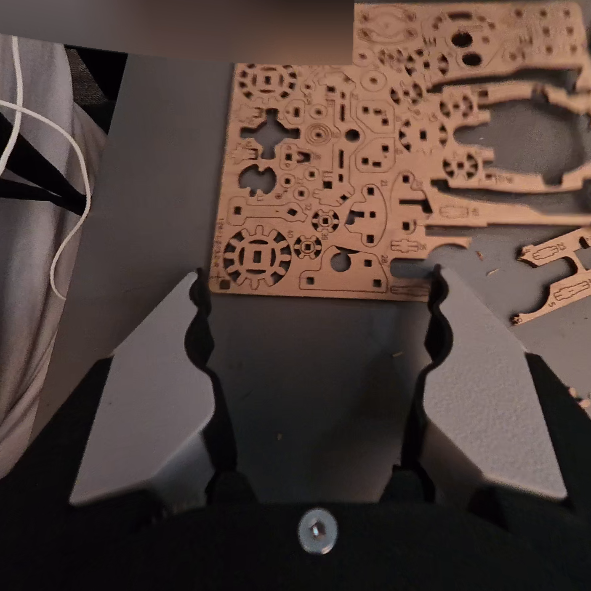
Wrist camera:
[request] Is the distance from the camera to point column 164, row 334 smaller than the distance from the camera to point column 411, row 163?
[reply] yes
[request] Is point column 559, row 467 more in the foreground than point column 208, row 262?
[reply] yes
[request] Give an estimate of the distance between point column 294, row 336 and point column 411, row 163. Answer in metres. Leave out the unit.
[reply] 0.100
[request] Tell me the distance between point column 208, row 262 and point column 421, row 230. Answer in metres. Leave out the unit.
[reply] 0.098
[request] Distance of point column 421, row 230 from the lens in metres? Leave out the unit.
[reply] 0.149
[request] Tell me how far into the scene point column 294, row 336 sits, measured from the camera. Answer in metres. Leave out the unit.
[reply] 0.145
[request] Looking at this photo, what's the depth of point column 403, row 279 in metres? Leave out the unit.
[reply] 0.146
